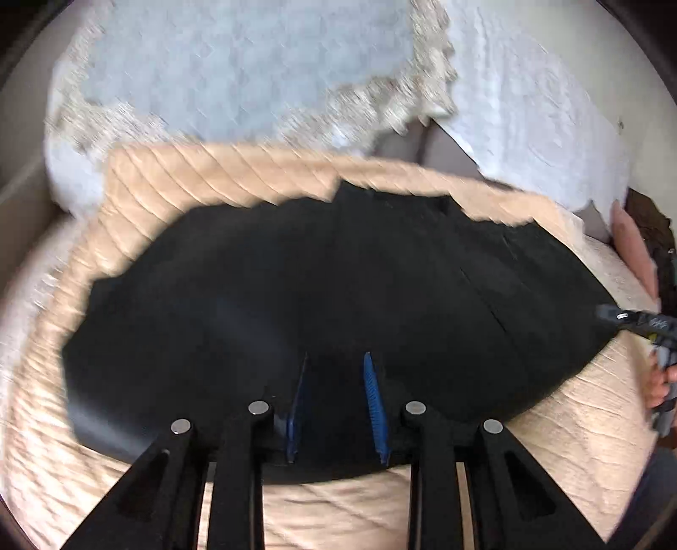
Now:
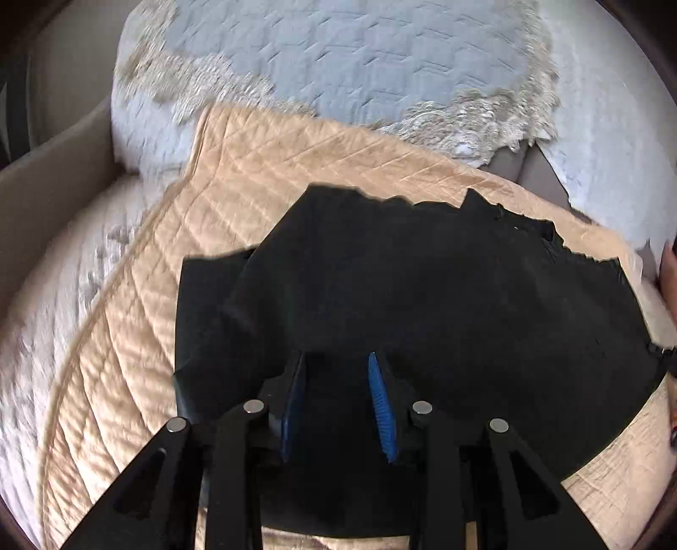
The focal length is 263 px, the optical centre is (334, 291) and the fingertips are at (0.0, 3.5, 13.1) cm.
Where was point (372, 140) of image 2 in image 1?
[245, 154]
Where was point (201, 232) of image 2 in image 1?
[105, 259]
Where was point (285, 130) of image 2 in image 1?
[170, 161]
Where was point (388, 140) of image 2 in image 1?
[261, 150]
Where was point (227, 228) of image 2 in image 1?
[123, 252]
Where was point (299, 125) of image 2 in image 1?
[180, 153]
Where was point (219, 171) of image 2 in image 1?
[123, 205]
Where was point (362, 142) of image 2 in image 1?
[237, 158]
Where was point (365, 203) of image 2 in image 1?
[238, 213]
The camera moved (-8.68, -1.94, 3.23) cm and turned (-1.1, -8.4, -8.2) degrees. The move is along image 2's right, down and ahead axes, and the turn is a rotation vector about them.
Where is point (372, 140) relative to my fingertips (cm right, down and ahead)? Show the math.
In image 1: (245, 154)
Lens distortion: too large to triangulate
Depth ≈ 26.6 cm
Right of the camera ≈ 4.4 cm
Down from the camera ≈ -17.4 cm
Offset = (right, down, depth) - fingertips = (4.4, -17.4, 26.6) - (0.0, 3.5, 13.1) = (4.4, -20.9, 13.5) cm
Between the fingers? no
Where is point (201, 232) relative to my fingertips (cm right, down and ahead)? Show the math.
In image 1: (105, 259)
Lens distortion: too large to triangulate
Depth ≈ 18.3 cm
Right of the camera ≈ -10.4 cm
Down from the camera ≈ -4.6 cm
Offset = (right, down, depth) - fingertips = (-10.4, -4.6, 18.3) - (0.0, 3.5, 13.1) = (-10.4, -8.1, 5.2) cm
Between the fingers? no
